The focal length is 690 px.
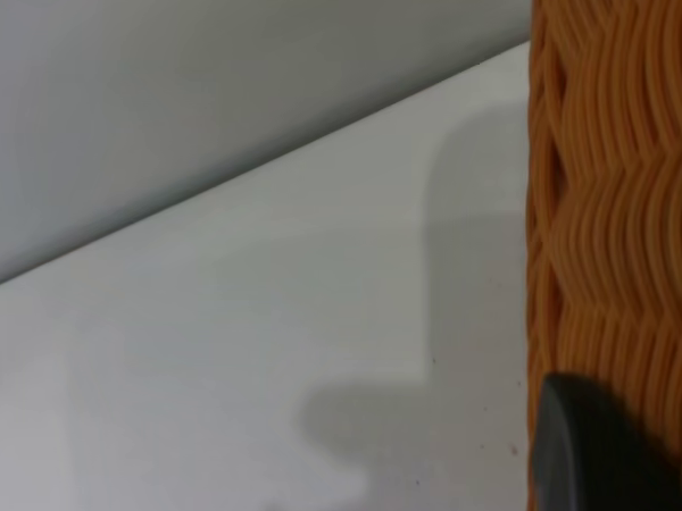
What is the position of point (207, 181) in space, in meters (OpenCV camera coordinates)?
(-0.070, -0.039, 0.369)

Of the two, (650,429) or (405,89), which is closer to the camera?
(650,429)

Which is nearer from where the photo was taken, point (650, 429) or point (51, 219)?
point (650, 429)

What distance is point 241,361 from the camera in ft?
1.108

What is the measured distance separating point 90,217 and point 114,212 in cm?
1.2

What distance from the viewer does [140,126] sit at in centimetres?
31.6

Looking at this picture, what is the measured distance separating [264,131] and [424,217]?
0.093 m

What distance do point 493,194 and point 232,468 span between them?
0.604ft

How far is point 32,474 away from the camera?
33.1cm

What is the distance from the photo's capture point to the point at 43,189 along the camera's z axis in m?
0.321

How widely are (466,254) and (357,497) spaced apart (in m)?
0.126

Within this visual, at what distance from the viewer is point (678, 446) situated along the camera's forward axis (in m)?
0.100

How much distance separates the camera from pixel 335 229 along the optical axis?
1.161ft

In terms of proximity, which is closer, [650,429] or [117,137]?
[650,429]

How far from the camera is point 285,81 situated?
0.339 meters

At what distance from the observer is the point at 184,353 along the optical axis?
341 millimetres

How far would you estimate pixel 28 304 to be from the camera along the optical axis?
0.357 m

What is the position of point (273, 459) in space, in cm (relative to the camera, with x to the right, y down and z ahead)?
(-3.1, 9.5, 32.3)

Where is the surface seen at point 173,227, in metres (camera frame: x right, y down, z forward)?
(-0.087, -0.014, 0.363)

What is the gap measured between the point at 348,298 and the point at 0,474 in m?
0.185

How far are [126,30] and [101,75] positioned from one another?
0.077 feet
